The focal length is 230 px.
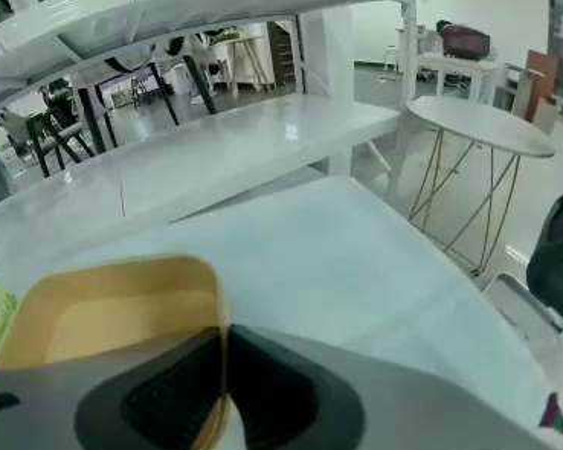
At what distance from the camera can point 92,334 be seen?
11.8 centimetres

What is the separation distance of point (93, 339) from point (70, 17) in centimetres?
40.0

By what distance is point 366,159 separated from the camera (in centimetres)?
167.3

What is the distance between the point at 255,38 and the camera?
2.445 metres

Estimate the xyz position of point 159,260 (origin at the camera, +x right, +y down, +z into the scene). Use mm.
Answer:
(-73, 23, 127)

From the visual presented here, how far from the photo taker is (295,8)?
2.368 feet

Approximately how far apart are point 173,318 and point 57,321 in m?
0.096

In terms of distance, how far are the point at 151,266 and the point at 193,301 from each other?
0.035m

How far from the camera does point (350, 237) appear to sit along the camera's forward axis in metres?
0.294

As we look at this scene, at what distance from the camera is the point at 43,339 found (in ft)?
0.334

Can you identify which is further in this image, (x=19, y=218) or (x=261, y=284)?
(x=19, y=218)

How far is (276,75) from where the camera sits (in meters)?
2.855

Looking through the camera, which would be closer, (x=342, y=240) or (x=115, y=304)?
(x=115, y=304)

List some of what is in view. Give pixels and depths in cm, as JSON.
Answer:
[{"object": "container", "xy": [112, 311], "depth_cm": 12.7}]

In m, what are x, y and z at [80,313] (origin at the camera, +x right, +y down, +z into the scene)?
(-0.141, 0.068, 0.121)

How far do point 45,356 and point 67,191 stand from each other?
62.1cm

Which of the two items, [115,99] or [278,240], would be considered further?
[115,99]

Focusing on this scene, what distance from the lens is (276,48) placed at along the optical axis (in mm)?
2680
